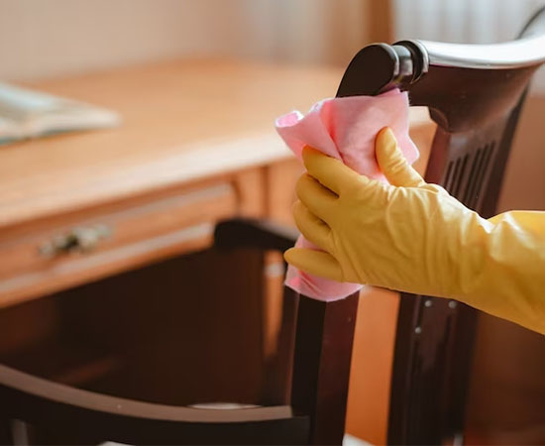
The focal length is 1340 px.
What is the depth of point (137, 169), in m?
1.918
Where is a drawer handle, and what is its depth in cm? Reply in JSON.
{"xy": [75, 240], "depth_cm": 189.1}
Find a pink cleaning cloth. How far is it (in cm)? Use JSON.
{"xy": [349, 147], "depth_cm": 123.7}
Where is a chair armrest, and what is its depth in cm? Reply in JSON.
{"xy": [254, 234], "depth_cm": 194.6}
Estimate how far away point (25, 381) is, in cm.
146.2
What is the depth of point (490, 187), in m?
1.611
